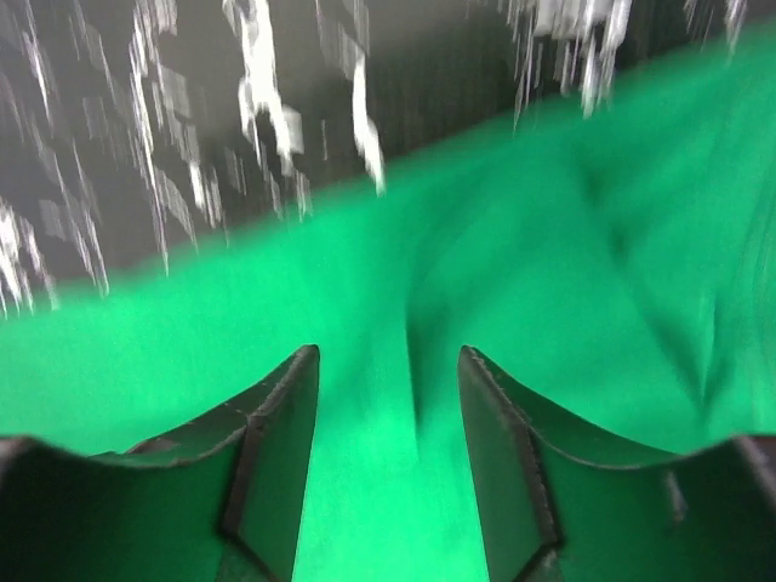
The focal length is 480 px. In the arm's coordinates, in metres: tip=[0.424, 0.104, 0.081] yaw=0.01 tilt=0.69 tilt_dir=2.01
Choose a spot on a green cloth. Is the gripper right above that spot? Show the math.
Green cloth: pixel (597, 251)
Where the gripper would land: (437, 305)
Gap right in the image: about 0.063 m
Gap up in the image: about 0.026 m
Image right, in the arm's axes = (cos(yaw), sin(yaw)) = (cos(0.01), sin(0.01)) = (1.000, 0.010)
Image up, in the arm's axes = (-sin(yaw), cos(yaw)) = (-0.010, 1.000)
Move = gap right * image right + gap up * image up = 0.063 * (1.000, 0.010) + 0.026 * (-0.010, 1.000) = (0.063, 0.027) m
Target = tip + move = (0.424, 0.104) + (0.063, 0.027) = (0.487, 0.131) m
Length of the move = sqrt(0.063^2 + 0.027^2) = 0.069 m
Lined up (within 0.02 m)? 0.069 >= 0.02, so no
